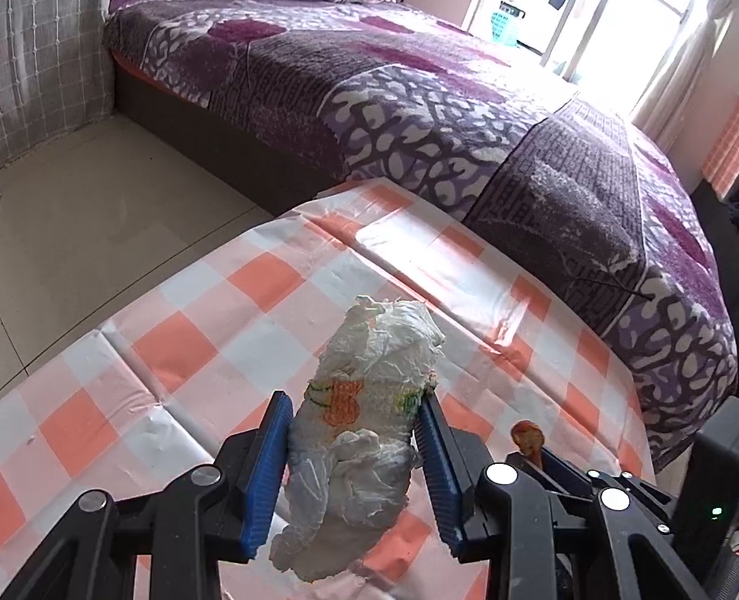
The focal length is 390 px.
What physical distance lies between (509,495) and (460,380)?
0.293m

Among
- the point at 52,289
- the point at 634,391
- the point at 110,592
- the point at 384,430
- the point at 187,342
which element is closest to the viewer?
the point at 110,592

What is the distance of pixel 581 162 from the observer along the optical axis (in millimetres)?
605

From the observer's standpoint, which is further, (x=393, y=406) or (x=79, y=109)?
(x=79, y=109)

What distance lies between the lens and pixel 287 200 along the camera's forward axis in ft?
2.412

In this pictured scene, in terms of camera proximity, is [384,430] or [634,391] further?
[634,391]

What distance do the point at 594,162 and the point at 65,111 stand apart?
1.373 m

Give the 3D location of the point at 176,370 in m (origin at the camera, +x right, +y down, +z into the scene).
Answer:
(-0.156, 0.057, 0.284)

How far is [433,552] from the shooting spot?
0.252 meters

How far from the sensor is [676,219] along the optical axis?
0.663m

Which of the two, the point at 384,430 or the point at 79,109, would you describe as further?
the point at 79,109

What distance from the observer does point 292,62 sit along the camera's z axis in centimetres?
58.8

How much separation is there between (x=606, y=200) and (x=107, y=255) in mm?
918

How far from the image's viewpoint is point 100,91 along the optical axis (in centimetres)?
83.7

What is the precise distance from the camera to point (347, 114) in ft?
1.829

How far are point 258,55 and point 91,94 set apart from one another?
68.2 centimetres

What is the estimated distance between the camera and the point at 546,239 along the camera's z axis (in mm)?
492

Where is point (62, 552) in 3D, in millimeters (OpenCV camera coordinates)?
(-59, 49, 45)

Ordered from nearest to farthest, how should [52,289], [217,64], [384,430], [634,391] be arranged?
1. [384,430]
2. [634,391]
3. [52,289]
4. [217,64]

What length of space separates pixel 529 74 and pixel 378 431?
146.8 cm

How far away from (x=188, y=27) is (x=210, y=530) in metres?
0.983

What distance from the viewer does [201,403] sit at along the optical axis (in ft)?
0.905

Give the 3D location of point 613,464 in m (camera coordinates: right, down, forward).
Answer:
(0.266, 0.175, 0.332)
